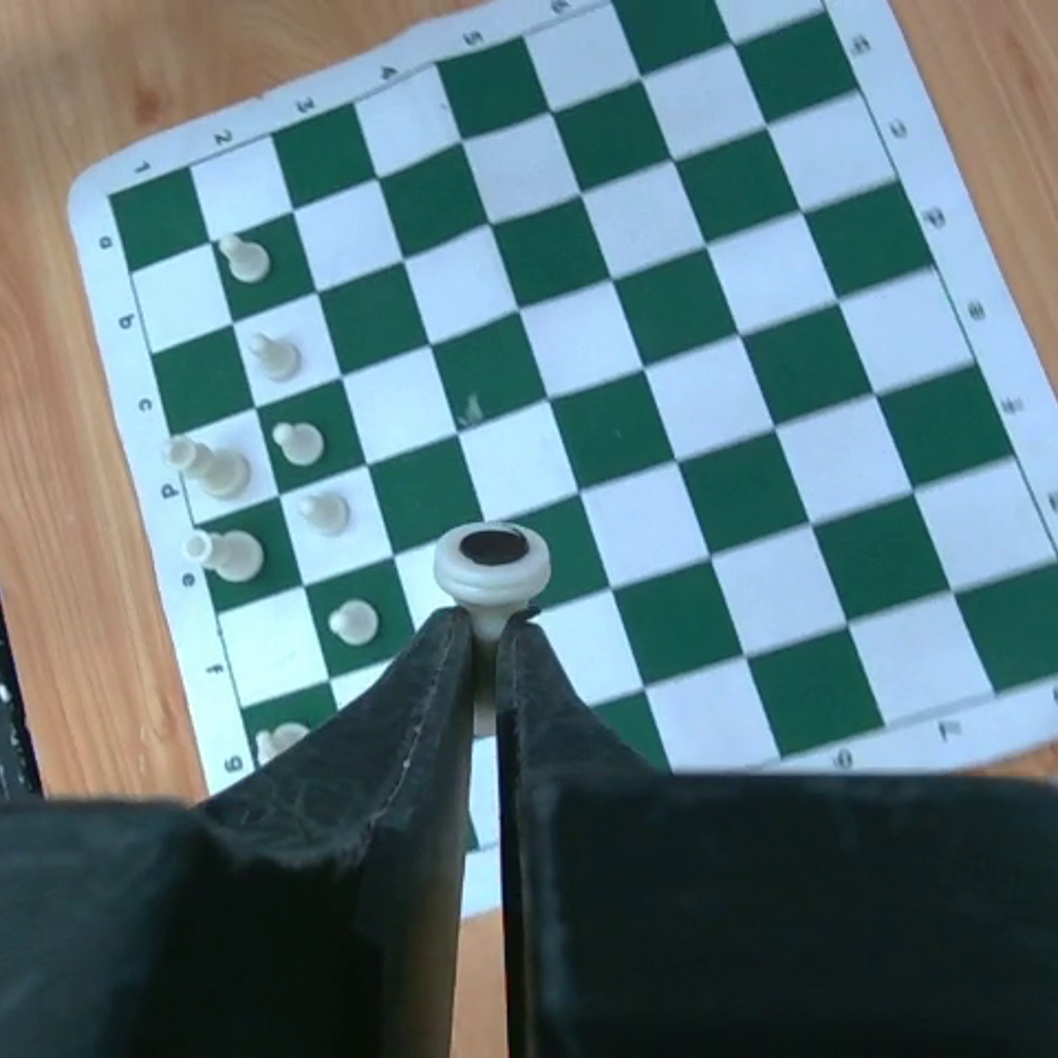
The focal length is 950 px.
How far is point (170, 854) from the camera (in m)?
0.040
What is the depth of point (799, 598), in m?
0.333
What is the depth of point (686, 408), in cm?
34.8
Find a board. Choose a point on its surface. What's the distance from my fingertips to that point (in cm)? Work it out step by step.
Where the fingertips would meet: pixel (486, 638), depth ≈ 14.9 cm
Board: pixel (748, 422), depth ≈ 34.4 cm
Forward = object depth - fingertip depth = 34.4 - 14.9 = 19.5 cm
Right of the fingertips ≈ 8.7 cm
Down from the fingertips ≈ -5.5 cm
Total distance = sqrt(forward^2 + right^2 + down^2) = sqrt(19.5^2 + 8.7^2 + (-5.5)^2) = 22.0 cm
